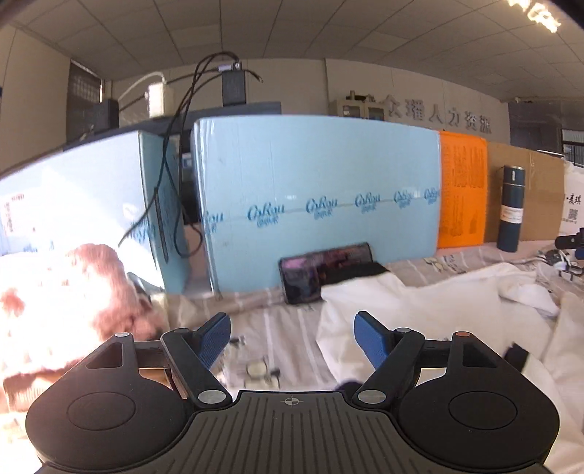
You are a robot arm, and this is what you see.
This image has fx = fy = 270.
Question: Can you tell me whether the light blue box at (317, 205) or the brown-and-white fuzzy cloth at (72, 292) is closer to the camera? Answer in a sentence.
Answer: Of the light blue box at (317, 205) and the brown-and-white fuzzy cloth at (72, 292), the camera is closer to the brown-and-white fuzzy cloth.

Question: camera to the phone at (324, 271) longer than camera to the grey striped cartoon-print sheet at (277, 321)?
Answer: yes

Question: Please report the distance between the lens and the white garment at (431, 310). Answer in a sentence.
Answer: From where the picture was taken, the white garment at (431, 310) is about 30.1 cm away.

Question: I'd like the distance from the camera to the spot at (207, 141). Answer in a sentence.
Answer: The spot at (207, 141) is at a depth of 31.0 cm.

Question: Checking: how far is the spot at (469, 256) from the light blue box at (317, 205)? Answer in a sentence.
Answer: The segment joining the spot at (469, 256) and the light blue box at (317, 205) has a length of 35.1 cm.

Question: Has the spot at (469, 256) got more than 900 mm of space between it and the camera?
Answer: no

